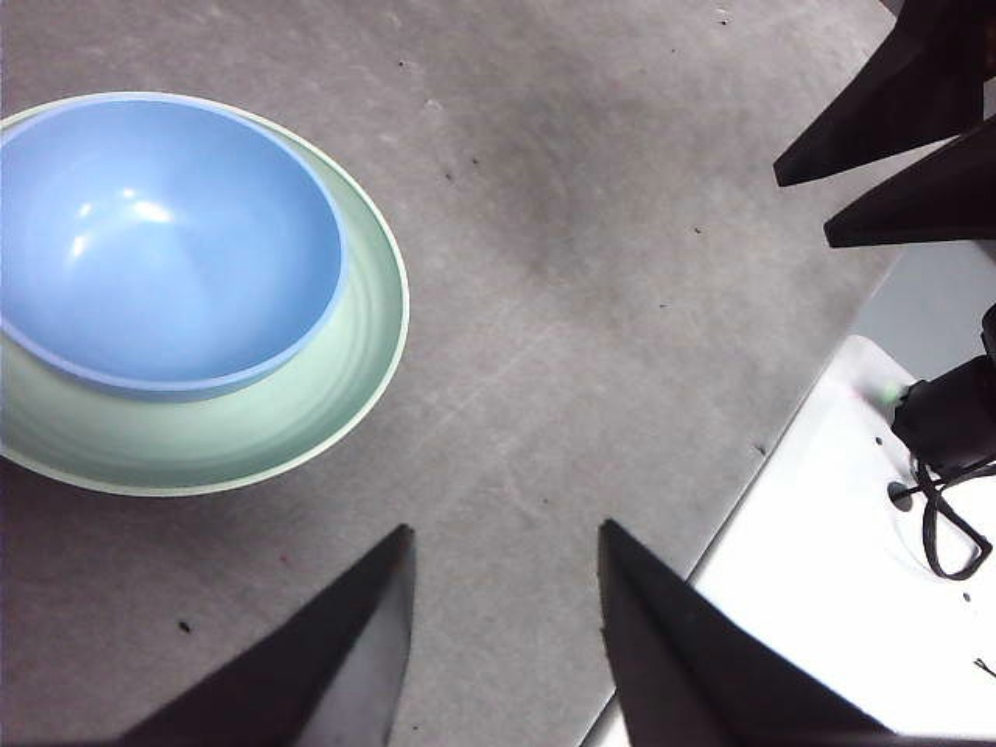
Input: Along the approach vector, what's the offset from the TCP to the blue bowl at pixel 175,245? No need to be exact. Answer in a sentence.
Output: The fingertips would draw even with the blue bowl at pixel 175,245 after a forward move of 8 in.
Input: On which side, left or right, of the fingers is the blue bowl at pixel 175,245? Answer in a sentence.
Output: Relative to my fingers, the blue bowl at pixel 175,245 is on my left.
